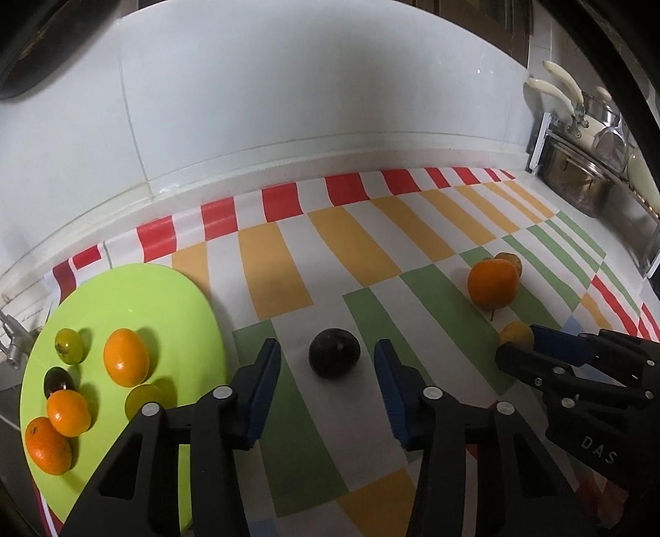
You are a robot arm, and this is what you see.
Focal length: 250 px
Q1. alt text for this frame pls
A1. A robot gripper reaches over a striped cloth scattered with small round fruits, next to a bright plate holding more of them.

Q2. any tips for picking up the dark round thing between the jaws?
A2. Close slowly with light force and center the grip, since it's round and could roll or get squashed.

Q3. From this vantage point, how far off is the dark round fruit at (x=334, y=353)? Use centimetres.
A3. about 12.4 cm

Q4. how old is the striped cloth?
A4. Can't tell its age from a photo.

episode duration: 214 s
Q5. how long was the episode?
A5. 214 s

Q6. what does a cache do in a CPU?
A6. It keeps recently used data close to the cores so they don't have to wait on slower main memory.

